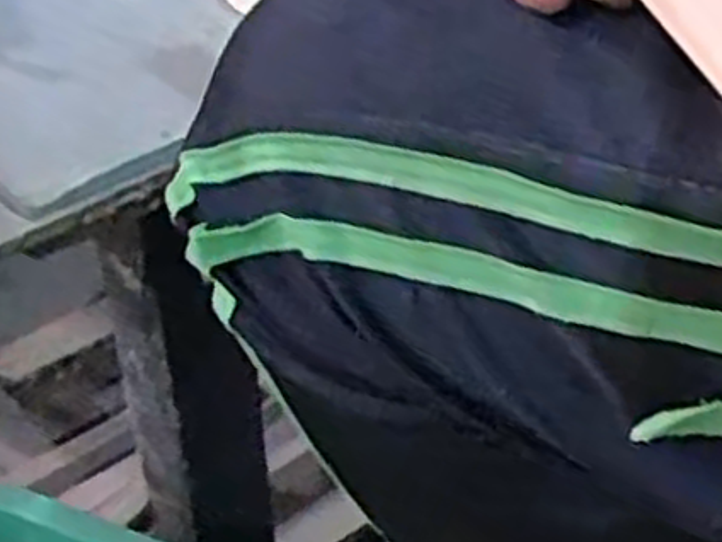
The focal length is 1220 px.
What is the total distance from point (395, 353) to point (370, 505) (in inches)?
3.63

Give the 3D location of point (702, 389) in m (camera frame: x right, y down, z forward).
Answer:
(0.082, 0.029, 0.303)

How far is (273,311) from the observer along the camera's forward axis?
36.0 cm

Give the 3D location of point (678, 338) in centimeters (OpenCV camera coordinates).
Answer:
(7.6, 1.6, 30.1)

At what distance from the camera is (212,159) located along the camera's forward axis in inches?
14.09

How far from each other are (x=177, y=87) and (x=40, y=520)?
0.633 ft

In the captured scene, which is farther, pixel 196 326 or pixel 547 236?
pixel 196 326

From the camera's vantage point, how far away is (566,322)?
0.31m

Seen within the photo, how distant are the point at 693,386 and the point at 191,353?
24.3 centimetres

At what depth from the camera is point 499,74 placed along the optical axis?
0.32m

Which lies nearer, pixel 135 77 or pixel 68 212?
pixel 68 212

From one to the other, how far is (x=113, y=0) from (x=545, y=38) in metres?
0.26

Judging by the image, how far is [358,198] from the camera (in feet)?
1.08

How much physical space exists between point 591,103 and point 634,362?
66 millimetres

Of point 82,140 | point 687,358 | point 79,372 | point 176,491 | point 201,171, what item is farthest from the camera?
point 79,372

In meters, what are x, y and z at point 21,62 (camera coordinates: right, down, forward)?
(-0.134, -0.082, 0.470)

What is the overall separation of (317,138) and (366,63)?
2.7 cm

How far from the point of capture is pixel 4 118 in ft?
1.42

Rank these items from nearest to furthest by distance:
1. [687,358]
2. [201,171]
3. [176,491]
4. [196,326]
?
1. [687,358]
2. [201,171]
3. [196,326]
4. [176,491]

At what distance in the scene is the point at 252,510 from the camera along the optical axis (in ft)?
1.90

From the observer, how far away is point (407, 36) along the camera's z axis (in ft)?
1.12

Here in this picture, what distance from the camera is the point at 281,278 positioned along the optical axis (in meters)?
0.35

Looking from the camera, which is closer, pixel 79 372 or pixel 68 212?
pixel 68 212
